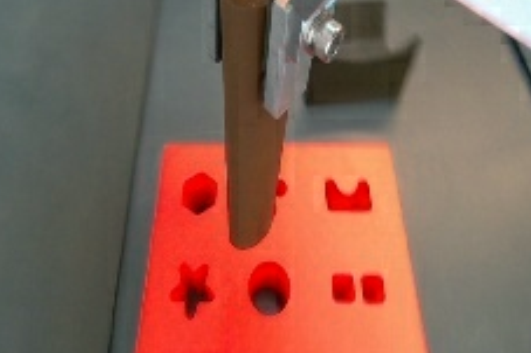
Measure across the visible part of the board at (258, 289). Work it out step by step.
Physical span ≈ 22.7 cm
Endpoints: (146, 289), (415, 289)
Span in the image = 415 − 146 = 269 px
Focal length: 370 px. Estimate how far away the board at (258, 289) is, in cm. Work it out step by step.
Depth = focal length × physical span ÷ span in the image = 370 × 22.7 ÷ 269 = 31.2 cm
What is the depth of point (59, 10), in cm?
41.5
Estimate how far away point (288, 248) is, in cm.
32.5
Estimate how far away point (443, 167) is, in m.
0.409
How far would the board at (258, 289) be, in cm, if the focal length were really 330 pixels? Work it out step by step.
Depth = focal length × physical span ÷ span in the image = 330 × 22.7 ÷ 269 = 27.8 cm
